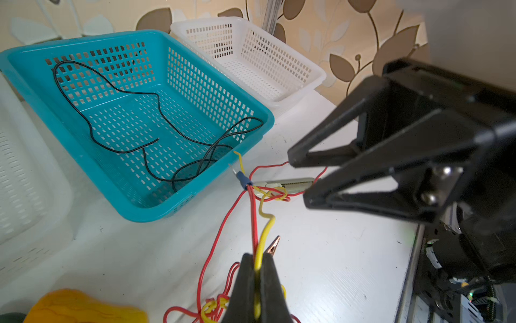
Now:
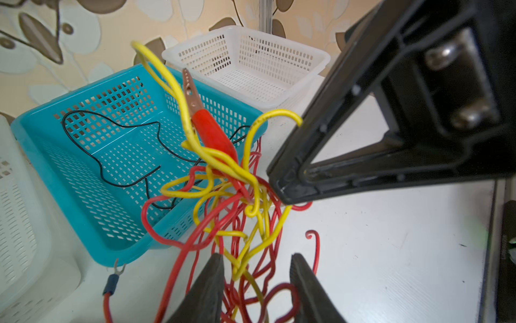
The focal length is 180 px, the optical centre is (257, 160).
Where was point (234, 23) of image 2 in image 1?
[241, 16]
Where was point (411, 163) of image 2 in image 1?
moved
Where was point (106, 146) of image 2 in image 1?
[96, 107]
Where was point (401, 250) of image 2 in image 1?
[358, 241]
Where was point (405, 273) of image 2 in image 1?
[359, 258]
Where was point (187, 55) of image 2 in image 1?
[194, 33]
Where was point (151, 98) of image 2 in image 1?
[151, 68]
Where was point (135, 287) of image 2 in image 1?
[131, 250]
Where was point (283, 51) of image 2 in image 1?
[285, 57]
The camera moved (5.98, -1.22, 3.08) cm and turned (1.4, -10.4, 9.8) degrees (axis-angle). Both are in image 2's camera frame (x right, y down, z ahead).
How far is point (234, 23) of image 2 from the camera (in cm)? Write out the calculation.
Same point in image 1: (241, 16)
Lens distortion: small, but non-square pixels can throw off triangulation
Depth: about 59.8 cm
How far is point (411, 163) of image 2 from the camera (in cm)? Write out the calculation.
Same point in image 1: it moved, so can't triangulate
Depth: about 6.8 cm
